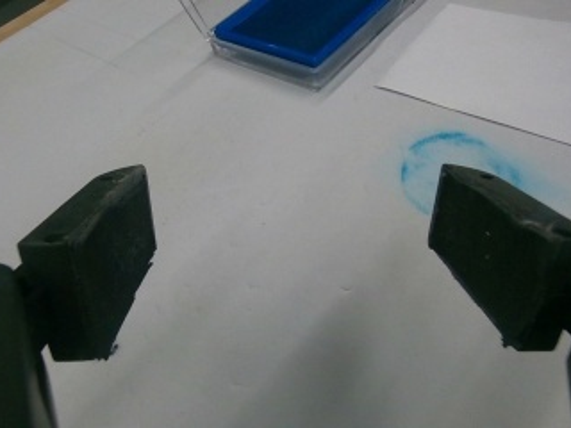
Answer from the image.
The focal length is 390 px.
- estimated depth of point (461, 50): 0.209 metres
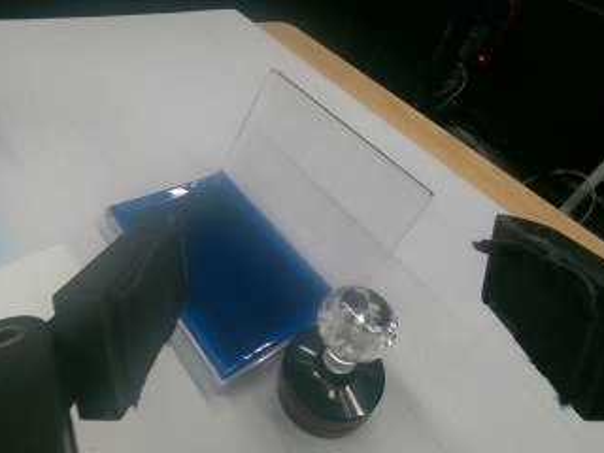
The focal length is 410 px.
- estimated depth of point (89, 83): 0.372 metres
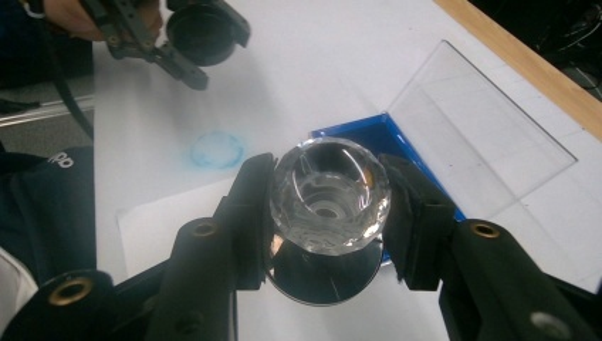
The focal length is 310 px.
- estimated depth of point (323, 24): 0.426 metres
